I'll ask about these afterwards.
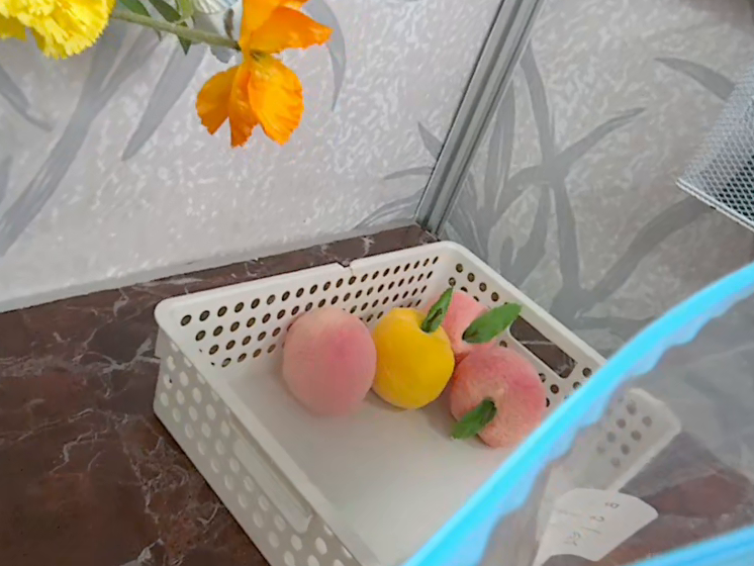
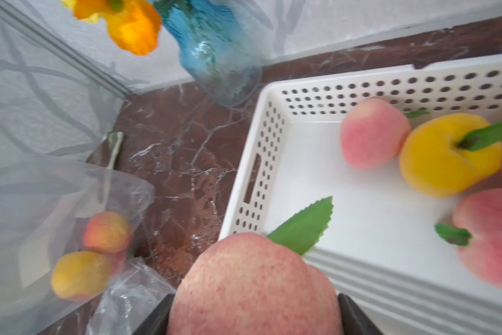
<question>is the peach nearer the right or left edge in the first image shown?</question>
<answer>right</answer>
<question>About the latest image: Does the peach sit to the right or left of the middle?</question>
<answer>right</answer>
